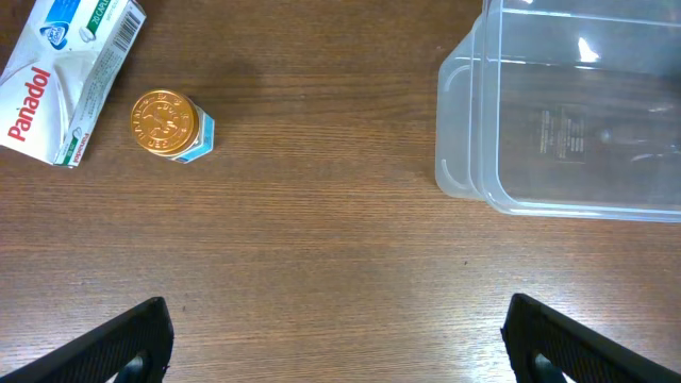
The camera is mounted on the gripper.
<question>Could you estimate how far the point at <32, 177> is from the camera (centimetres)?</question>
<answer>approx. 24.9 cm</answer>
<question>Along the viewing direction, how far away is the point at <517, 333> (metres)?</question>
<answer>approx. 0.090 m</answer>
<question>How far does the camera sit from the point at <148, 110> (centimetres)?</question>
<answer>approx. 20.7 cm</answer>
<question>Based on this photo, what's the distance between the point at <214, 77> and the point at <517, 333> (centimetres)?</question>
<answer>approx. 25.7 cm</answer>
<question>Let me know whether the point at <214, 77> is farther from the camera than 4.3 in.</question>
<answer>yes</answer>
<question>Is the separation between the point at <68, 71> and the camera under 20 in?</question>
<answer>yes</answer>
